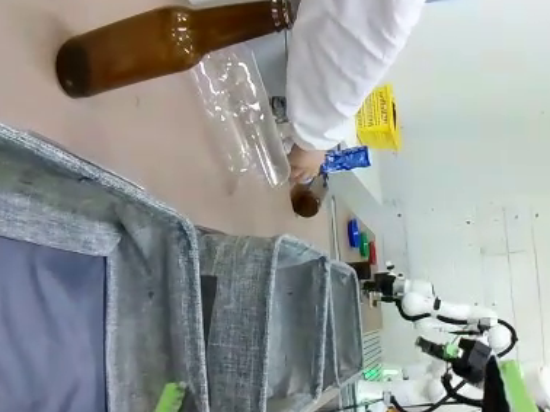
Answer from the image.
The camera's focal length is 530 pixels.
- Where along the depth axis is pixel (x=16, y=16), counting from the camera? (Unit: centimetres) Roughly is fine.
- ~35 cm
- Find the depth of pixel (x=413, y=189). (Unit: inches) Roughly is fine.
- ~145 in
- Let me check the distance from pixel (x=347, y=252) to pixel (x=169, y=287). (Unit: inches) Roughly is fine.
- ~74 in
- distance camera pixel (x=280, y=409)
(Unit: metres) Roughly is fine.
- ~0.62 m
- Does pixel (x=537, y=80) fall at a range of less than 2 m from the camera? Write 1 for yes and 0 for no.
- 0
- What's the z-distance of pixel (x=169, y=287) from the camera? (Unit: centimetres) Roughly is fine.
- ~44 cm
